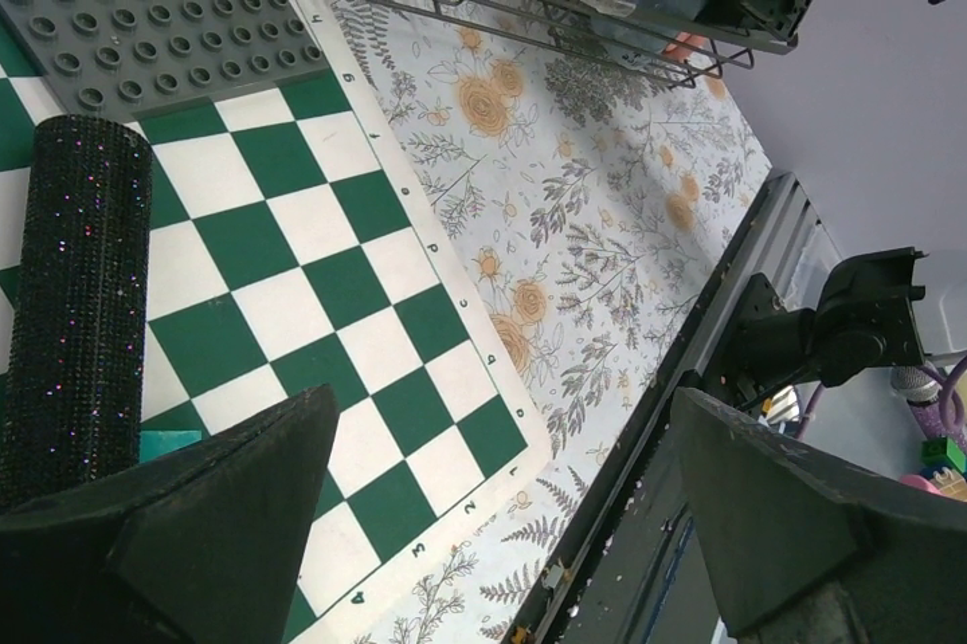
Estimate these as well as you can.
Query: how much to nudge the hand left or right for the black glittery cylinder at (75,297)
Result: left 14.7 centimeters
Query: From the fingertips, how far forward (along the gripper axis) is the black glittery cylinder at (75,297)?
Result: 5.3 centimeters
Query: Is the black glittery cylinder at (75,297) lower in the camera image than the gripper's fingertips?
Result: no
